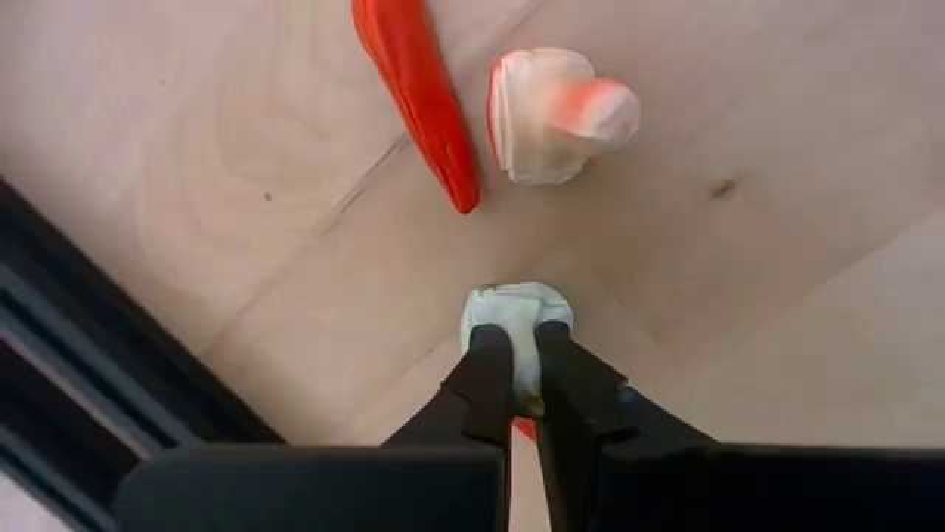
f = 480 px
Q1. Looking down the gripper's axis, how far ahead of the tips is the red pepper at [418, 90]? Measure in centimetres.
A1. 1.5 centimetres

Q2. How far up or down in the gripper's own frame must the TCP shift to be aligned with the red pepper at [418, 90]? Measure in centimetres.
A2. 5.7 centimetres up

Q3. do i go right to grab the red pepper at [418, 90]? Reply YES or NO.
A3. NO

